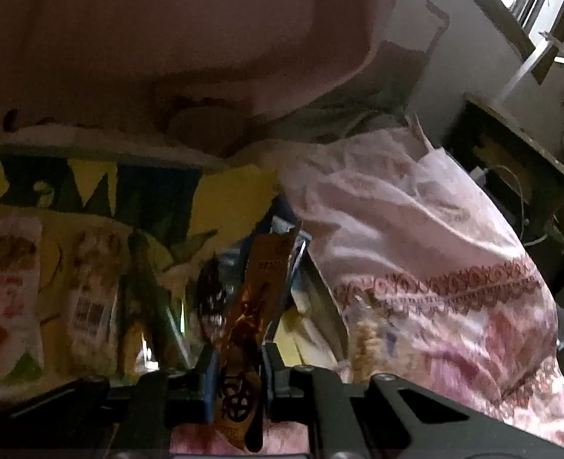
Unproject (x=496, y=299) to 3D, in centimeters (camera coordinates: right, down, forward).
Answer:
(28.8, 8.4, 42.8)

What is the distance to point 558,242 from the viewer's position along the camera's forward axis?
2.529 feet

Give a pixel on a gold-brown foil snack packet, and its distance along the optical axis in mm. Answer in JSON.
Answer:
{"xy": [261, 287], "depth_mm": 141}

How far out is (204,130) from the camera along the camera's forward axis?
53.6 cm

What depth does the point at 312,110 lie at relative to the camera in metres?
0.660

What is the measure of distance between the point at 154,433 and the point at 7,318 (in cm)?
20.8

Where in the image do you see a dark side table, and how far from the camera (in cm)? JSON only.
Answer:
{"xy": [525, 187], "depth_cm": 74.7}

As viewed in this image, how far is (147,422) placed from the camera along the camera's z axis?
0.213 ft

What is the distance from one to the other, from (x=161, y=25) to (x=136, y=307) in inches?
14.34

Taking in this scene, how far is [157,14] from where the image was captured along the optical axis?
1.309ft

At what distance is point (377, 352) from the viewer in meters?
0.341

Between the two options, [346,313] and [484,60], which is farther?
[484,60]

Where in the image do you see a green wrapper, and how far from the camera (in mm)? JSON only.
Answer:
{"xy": [146, 297], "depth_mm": 255}

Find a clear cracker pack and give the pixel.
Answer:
[91,287]

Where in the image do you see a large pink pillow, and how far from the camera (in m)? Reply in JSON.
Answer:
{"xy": [116, 7], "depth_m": 0.375}

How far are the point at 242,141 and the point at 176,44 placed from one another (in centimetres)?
18.6

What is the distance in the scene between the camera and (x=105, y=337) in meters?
0.209

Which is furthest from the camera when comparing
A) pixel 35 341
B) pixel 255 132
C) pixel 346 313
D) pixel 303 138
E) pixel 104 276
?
pixel 303 138

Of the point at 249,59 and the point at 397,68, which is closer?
the point at 249,59

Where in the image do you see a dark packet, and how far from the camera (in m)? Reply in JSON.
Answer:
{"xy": [211, 297], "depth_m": 0.302}

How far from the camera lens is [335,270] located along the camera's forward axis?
0.388 m

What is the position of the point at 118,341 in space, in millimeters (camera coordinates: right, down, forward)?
(-106, 73, 218)

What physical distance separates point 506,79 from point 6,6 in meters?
1.192
